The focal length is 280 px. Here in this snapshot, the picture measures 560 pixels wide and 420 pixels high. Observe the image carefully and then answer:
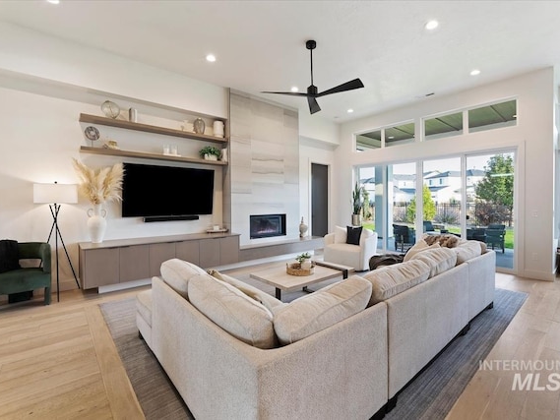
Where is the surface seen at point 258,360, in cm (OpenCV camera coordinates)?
(-8, 57, 105)

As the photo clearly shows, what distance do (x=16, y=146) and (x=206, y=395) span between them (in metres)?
4.24

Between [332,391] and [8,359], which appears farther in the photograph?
[8,359]

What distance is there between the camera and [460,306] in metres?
2.43

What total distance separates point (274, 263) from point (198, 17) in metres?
4.34

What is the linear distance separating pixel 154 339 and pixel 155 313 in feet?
0.82

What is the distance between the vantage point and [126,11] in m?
3.15

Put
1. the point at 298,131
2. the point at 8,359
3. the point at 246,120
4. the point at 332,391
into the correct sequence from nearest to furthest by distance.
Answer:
1. the point at 332,391
2. the point at 8,359
3. the point at 246,120
4. the point at 298,131

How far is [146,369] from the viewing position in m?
2.14

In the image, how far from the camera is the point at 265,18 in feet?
10.5

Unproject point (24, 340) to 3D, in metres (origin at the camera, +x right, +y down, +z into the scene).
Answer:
(-2.38, 1.22, 2.62)

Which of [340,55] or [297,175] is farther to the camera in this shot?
[297,175]

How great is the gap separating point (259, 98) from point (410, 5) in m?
3.31

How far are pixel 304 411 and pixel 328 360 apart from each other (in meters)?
0.22

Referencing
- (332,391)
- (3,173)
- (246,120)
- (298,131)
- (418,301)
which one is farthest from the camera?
(298,131)

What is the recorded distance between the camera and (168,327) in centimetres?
185

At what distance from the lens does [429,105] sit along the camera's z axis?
19.1 feet

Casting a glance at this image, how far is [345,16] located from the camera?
314 centimetres

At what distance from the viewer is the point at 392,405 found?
5.59 feet

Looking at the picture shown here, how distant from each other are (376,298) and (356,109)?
5715 millimetres

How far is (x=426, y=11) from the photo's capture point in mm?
3043

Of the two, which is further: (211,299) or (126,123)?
(126,123)

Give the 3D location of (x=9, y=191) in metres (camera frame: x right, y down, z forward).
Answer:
(-3.52, -0.24, 3.66)
